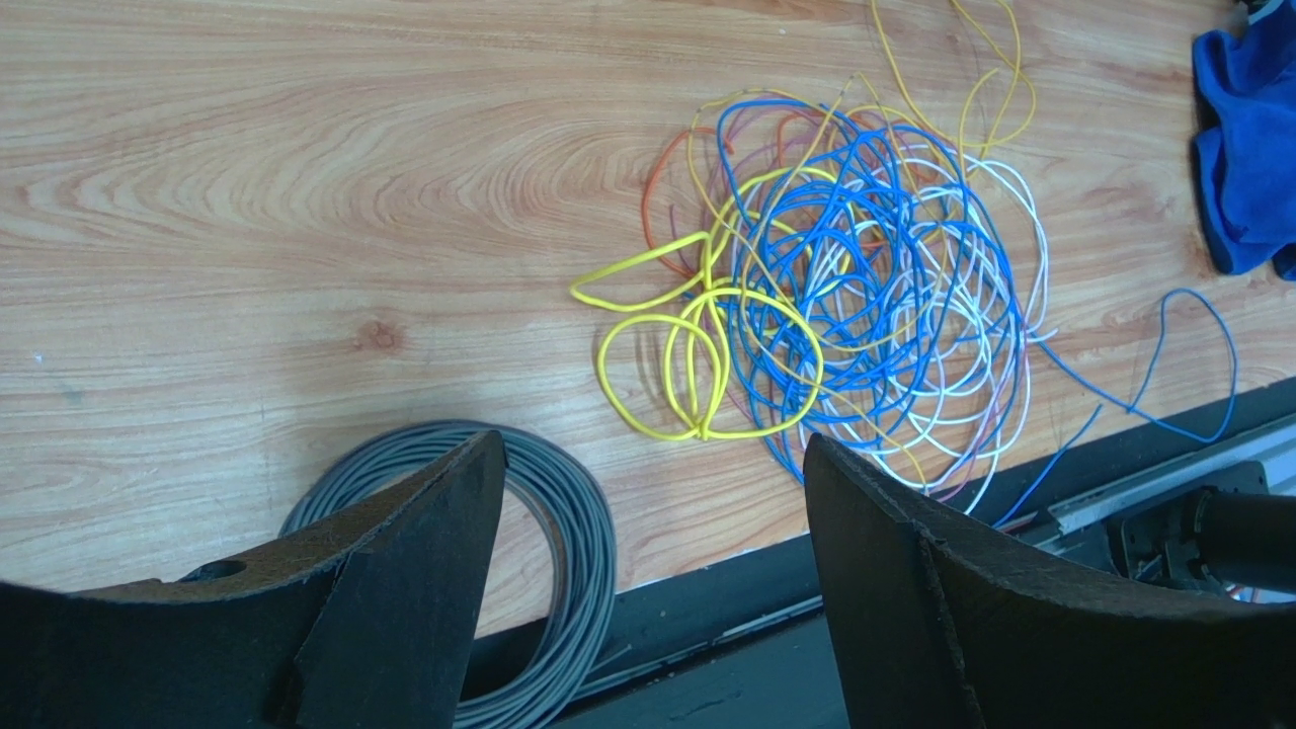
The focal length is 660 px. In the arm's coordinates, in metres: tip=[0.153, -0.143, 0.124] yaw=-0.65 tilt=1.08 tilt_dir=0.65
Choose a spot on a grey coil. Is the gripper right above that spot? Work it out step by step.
Grey coil: at (551, 482)
Spot straight below the gripper: (525, 455)
Error right in the image: about 0.011 m
Error up in the image: about -0.010 m
Image right, in the arm's axes = (cos(yaw), sin(yaw)) = (cos(-0.65), sin(-0.65)) = (0.796, -0.605)
Image up, in the arm's axes = (-sin(yaw), cos(yaw)) = (0.605, 0.796)
Move = error right * image right + error up * image up = 0.011 * (0.796, -0.605) + (-0.010) * (0.605, 0.796) = (0.003, -0.015) m
Target = tip + move = (0.153, -0.143) + (0.003, -0.015) = (0.156, -0.158) m
Distance to move = sqrt(0.003^2 + (-0.015)^2) = 0.015 m
Lined up (within 0.02 m)? 0.015 < 0.02, so yes
